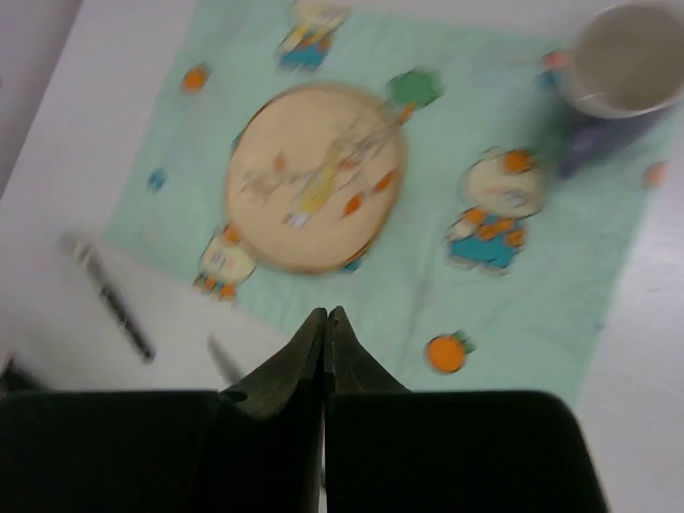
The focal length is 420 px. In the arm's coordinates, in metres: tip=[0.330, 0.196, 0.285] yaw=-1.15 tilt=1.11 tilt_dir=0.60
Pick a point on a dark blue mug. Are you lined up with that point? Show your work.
Dark blue mug: at (621, 79)
Where the gripper would land, going straight down: (434, 332)
Offset right in the image ≈ 0.154 m
Offset up in the image ≈ 0.175 m
Image right, in the arm's axes = (cos(yaw), sin(yaw)) = (cos(-1.15), sin(-1.15)) = (0.408, -0.913)
Image up, in the arm's axes = (-sin(yaw), cos(yaw)) = (0.913, 0.408)
Move = offset right * image right + offset up * image up = 0.154 * (0.408, -0.913) + 0.175 * (0.913, 0.408) = (0.223, -0.069) m
Goal = tip + move = (0.330, 0.196) + (0.223, -0.069) = (0.553, 0.127) m
Distance to move = sqrt(0.223^2 + (-0.069)^2) = 0.233 m
Lined up (within 0.02 m)? 0.233 >= 0.02, so no
